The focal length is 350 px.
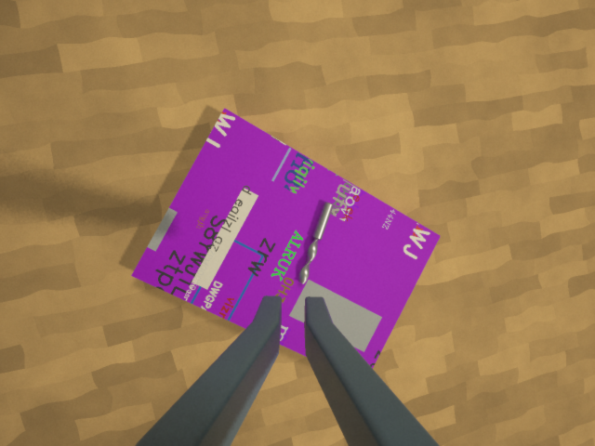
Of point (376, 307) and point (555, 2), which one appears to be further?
point (555, 2)

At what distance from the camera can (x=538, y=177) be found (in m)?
0.35

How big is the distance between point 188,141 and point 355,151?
0.468 ft

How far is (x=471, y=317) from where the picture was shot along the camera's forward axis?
34.0 cm

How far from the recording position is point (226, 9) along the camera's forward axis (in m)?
0.28

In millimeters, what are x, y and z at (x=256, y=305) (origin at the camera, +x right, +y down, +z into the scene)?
(-33, 66, 278)

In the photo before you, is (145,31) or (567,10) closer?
(145,31)

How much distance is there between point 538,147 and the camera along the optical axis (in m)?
0.34

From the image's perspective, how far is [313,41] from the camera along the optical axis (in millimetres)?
296

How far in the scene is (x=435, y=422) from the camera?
0.34 m

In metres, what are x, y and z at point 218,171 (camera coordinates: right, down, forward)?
(-0.061, -0.040, 0.267)

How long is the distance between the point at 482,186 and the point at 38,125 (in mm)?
381

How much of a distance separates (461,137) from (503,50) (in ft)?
0.31

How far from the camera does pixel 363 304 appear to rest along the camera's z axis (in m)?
0.30

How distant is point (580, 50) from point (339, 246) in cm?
32.0

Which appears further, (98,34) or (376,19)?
(376,19)

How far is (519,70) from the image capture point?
336 millimetres

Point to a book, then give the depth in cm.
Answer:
(267, 238), 27.7 cm
